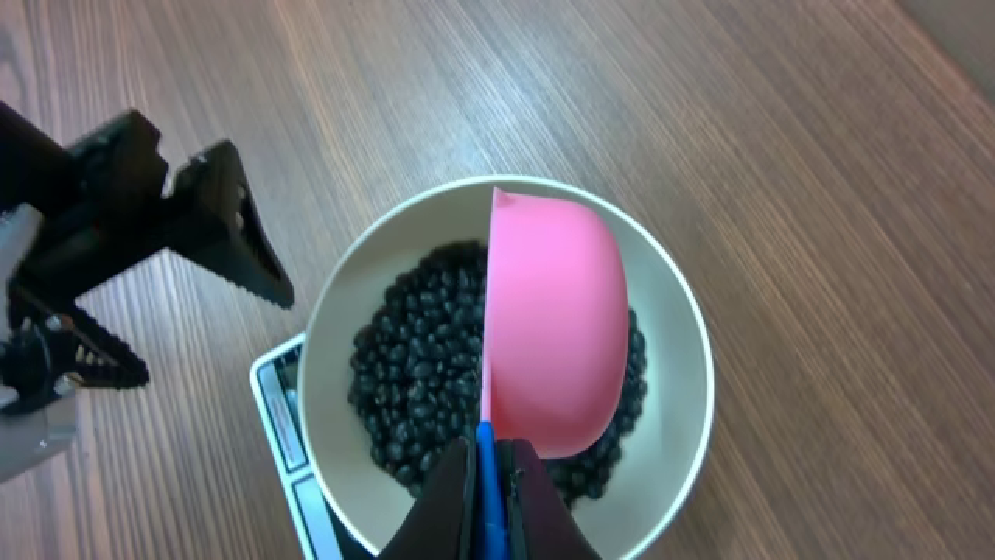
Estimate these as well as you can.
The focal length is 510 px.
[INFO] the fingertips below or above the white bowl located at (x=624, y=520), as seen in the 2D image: above
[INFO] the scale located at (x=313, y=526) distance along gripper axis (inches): 5.0
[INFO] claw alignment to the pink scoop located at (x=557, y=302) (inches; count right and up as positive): +0.6, +0.6
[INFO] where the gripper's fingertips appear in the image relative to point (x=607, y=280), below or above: below
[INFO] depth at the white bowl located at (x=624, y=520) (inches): 7.8
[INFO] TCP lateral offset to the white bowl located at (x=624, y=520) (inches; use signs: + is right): +2.0
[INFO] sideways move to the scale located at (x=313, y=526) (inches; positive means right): -4.0
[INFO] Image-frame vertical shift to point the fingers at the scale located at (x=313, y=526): down
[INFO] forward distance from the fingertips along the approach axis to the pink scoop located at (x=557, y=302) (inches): 1.5
